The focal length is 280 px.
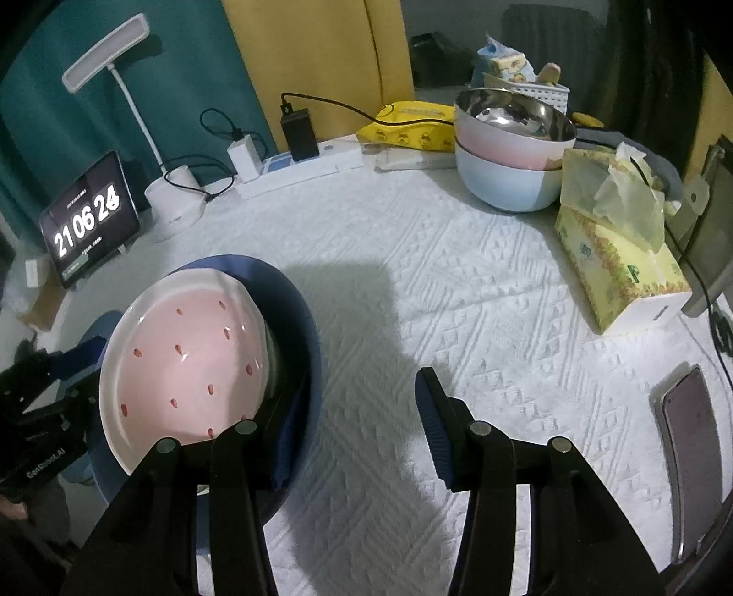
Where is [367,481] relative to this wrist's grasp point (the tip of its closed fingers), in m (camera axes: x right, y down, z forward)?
(0.001, 0.069, 0.011)

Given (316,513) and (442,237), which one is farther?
(442,237)

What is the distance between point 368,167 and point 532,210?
219 mm

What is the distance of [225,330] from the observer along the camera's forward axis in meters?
0.158

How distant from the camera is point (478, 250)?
227 mm

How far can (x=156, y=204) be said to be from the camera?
34.6cm

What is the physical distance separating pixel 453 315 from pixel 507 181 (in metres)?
0.123

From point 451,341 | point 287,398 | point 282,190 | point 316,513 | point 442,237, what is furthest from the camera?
point 282,190

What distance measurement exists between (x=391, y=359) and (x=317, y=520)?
0.116 meters

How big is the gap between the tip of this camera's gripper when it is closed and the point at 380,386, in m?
0.051

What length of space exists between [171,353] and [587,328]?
0.295 meters

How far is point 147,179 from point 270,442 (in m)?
0.577

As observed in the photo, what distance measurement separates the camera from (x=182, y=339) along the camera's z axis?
0.156 metres

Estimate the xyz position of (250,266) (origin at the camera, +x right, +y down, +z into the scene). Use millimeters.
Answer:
(-62, -18, 146)

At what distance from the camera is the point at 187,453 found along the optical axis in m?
0.066

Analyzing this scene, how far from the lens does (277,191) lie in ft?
1.162

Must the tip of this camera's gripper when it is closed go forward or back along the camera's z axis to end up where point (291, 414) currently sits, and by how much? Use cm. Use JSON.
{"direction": "back", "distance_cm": 4.1}

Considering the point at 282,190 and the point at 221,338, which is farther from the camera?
the point at 282,190

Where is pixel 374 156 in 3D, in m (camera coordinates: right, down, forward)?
(0.015, -0.203, 0.364)

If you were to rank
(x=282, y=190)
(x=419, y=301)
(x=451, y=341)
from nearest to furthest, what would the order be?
(x=451, y=341) < (x=419, y=301) < (x=282, y=190)

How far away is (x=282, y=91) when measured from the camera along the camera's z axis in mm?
301

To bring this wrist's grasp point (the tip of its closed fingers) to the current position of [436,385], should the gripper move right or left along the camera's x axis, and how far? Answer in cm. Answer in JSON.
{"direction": "right", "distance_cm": 2.7}

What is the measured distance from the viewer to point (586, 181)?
14.3cm

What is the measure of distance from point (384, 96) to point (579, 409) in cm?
42.1

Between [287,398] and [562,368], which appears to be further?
[562,368]

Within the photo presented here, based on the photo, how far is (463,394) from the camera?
6.34 inches

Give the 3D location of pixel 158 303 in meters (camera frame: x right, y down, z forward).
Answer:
(-0.128, 0.002, 0.143)
